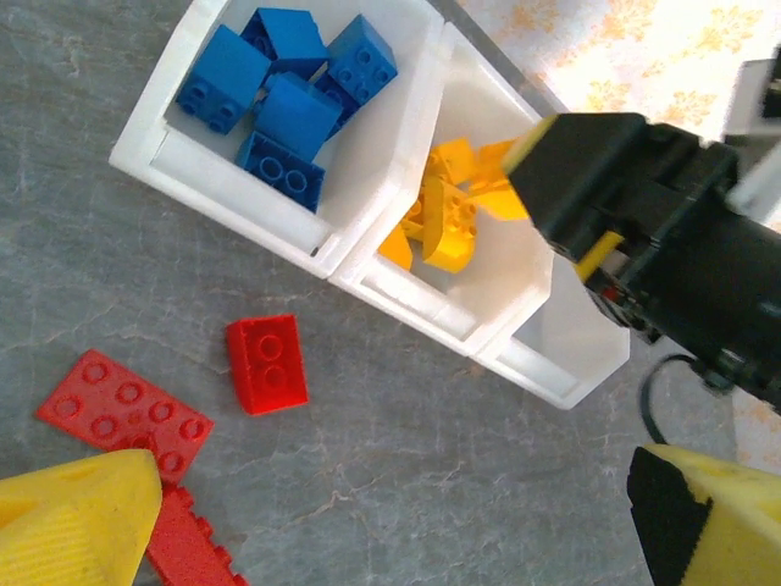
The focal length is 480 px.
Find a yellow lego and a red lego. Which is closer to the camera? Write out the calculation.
Yellow lego: pixel (448, 226), depth ≈ 31.6 cm
Red lego: pixel (264, 348), depth ≈ 24.5 cm
Depths: 24.5 < 31.6
Closer: red lego
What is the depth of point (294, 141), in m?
0.271
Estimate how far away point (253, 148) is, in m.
0.269
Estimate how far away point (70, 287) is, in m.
0.215
